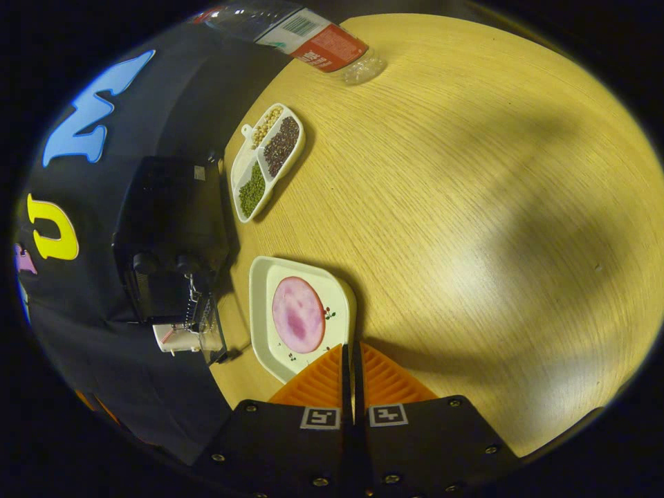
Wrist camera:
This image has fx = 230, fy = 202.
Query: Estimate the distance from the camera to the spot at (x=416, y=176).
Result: approximately 12.7 centimeters
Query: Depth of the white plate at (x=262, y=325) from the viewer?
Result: approximately 23.6 centimeters
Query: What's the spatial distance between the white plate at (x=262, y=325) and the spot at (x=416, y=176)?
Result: approximately 23.1 centimeters
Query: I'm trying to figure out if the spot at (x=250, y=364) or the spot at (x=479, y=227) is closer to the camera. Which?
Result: the spot at (x=479, y=227)
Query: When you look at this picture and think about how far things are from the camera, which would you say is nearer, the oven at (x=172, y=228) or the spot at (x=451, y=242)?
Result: the spot at (x=451, y=242)
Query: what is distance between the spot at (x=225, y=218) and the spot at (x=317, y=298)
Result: approximately 27.8 centimeters
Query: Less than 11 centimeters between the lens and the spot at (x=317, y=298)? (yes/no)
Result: no
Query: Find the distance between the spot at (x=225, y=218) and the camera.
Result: approximately 35.9 centimeters
